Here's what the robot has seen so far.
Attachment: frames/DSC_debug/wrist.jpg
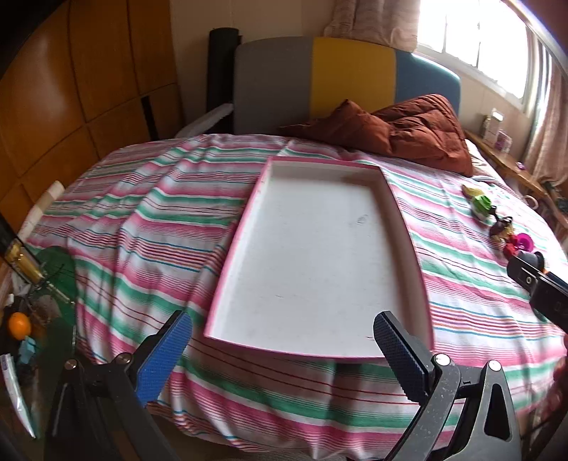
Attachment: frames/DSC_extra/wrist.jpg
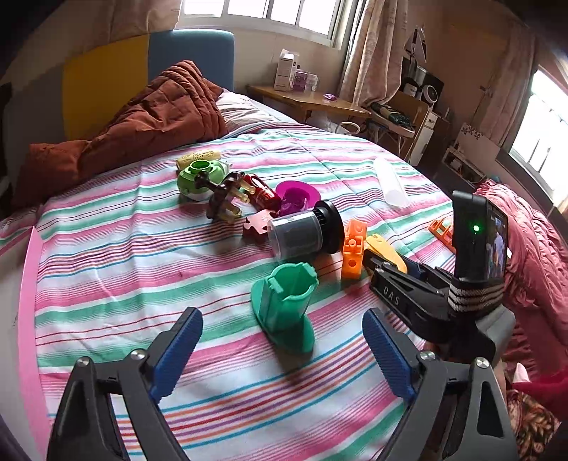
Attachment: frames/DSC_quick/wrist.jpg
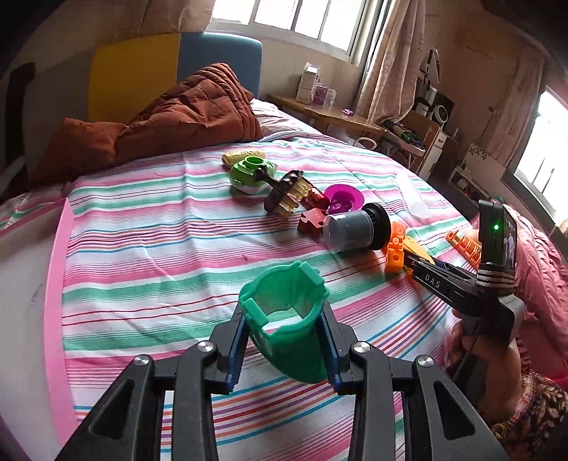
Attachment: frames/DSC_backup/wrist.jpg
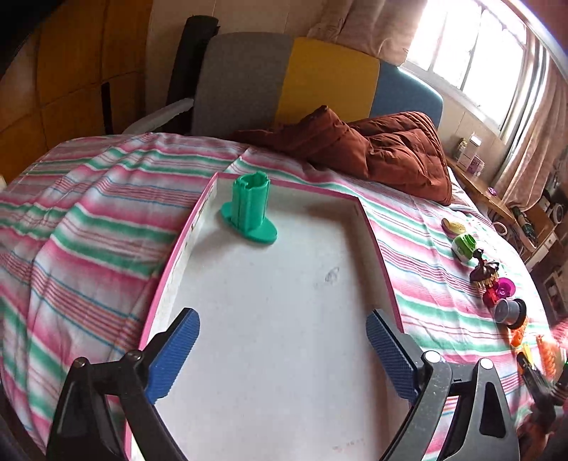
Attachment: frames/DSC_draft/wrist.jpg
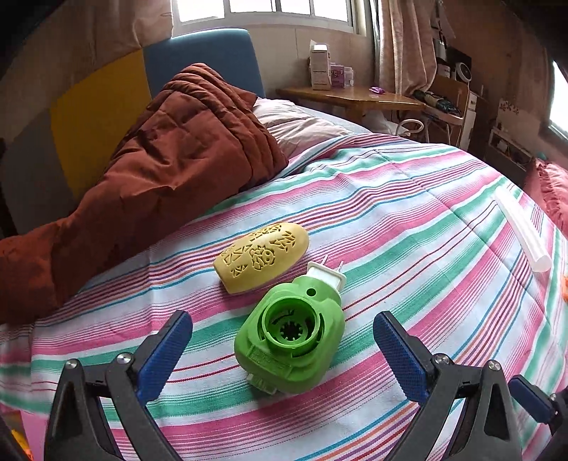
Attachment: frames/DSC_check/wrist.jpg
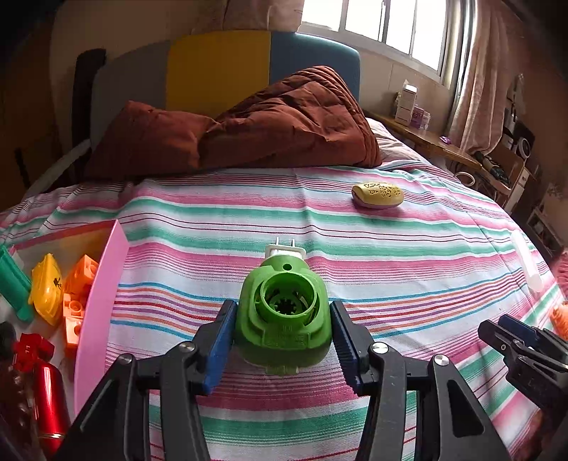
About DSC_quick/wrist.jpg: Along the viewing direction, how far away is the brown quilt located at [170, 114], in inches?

12.1 in

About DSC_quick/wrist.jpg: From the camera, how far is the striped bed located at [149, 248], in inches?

7.4 in

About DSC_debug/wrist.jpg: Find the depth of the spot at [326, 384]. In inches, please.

5.9 in

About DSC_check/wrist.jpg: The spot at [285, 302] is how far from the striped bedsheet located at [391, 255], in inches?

5.3 in

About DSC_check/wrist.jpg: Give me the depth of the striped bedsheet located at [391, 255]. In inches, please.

7.5 in

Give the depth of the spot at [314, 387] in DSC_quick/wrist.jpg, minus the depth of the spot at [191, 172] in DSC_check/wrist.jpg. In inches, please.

-4.5 in

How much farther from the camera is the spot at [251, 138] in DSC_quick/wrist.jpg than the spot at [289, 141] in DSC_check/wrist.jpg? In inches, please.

7.2 in

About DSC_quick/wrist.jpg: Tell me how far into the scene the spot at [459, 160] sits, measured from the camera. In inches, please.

70.5 in

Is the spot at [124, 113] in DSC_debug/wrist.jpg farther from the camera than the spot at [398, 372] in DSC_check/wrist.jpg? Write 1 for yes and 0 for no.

1

